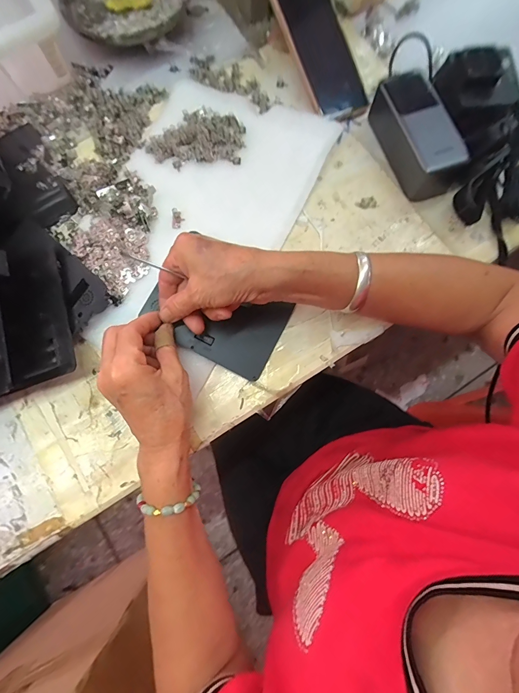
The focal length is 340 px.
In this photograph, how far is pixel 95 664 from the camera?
455 mm

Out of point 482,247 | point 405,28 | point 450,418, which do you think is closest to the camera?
point 482,247

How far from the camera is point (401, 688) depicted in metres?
0.175

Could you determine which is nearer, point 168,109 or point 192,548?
point 192,548

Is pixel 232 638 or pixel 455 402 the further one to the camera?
pixel 455 402

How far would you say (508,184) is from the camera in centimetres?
37.2

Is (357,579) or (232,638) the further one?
(232,638)

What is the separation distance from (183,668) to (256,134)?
52.4 centimetres

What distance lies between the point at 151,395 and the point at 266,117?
0.347 meters

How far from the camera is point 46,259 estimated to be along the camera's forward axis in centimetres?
33.5

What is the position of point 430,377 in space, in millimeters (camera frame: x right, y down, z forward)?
(589, 108, 1158)

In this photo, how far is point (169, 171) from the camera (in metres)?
0.382

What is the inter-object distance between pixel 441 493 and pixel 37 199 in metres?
0.472

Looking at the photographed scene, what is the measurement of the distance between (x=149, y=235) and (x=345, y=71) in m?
0.303

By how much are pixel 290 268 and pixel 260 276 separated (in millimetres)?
26

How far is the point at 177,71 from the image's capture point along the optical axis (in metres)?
0.414

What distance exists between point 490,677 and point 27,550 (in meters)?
0.360

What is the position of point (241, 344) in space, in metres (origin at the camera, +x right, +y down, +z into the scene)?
(-0.019, -0.002, 0.347)

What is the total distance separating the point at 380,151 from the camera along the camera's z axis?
40.1 centimetres

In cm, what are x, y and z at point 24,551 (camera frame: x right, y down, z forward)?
(-21.7, 19.0, 31.1)

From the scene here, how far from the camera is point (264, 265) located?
0.268 meters

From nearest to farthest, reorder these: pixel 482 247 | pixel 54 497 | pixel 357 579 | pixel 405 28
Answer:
pixel 357 579
pixel 54 497
pixel 482 247
pixel 405 28

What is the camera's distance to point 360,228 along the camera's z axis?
379 millimetres
